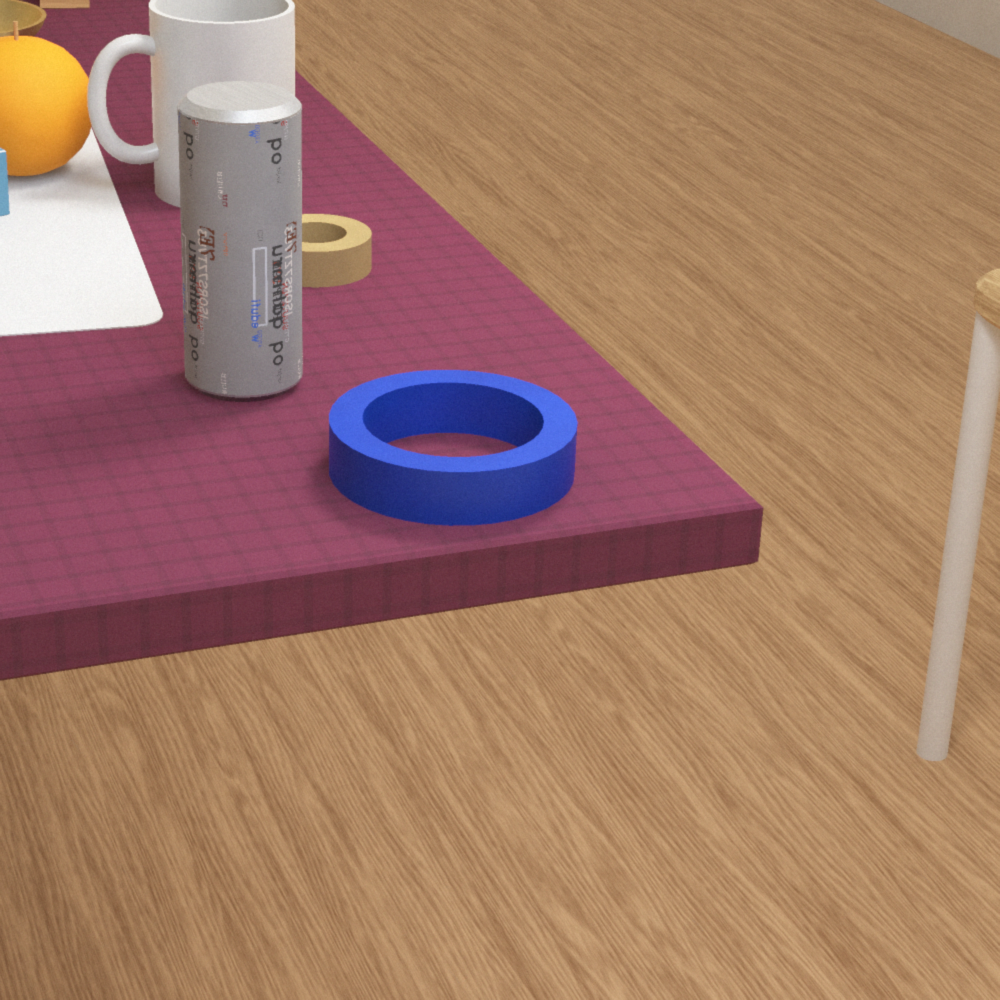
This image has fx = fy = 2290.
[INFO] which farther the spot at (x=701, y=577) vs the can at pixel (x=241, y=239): spot at (x=701, y=577)
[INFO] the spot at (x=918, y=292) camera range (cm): 315.9
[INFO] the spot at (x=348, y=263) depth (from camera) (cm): 115.6
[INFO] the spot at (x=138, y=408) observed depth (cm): 101.4
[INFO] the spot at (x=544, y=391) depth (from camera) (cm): 98.7
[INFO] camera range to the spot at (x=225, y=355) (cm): 101.1
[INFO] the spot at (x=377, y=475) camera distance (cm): 92.2
